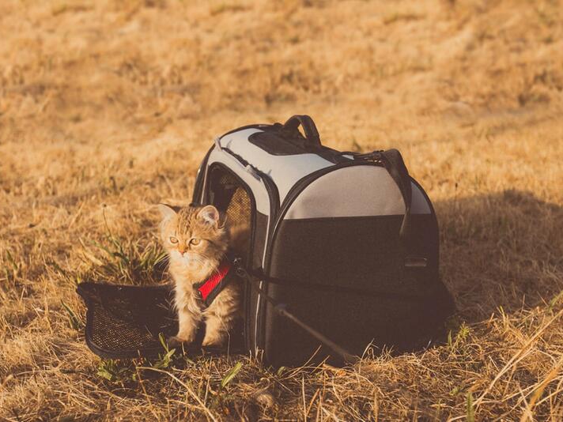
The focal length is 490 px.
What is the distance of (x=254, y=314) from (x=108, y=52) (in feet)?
26.3

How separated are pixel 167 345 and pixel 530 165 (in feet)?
13.9

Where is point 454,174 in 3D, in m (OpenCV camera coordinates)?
(1.72, -0.37, 4.96)

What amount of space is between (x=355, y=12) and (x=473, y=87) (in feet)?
14.5

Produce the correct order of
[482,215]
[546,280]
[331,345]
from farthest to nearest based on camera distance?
[482,215], [546,280], [331,345]

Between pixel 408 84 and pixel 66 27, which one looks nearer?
pixel 408 84

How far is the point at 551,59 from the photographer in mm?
8988

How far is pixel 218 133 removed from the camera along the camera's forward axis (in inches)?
261

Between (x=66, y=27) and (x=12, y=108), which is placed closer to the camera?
(x=12, y=108)

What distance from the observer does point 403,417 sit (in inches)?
83.6

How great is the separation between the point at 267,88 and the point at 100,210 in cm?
485

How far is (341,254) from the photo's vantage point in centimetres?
227

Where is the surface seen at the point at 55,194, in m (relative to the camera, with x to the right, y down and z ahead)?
(-2.15, -0.15, 4.65)

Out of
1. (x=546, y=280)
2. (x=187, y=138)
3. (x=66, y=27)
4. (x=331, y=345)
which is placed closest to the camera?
(x=331, y=345)

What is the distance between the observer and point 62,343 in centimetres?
257

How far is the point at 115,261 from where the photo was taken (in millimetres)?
3169

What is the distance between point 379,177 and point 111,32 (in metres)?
9.30

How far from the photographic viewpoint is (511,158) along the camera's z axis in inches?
211

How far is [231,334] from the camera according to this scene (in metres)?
2.61

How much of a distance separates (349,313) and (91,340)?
4.14 feet

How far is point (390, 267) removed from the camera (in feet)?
7.70

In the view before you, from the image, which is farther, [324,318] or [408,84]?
[408,84]

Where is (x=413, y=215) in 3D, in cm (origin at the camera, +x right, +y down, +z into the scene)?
(62, 2, 234)
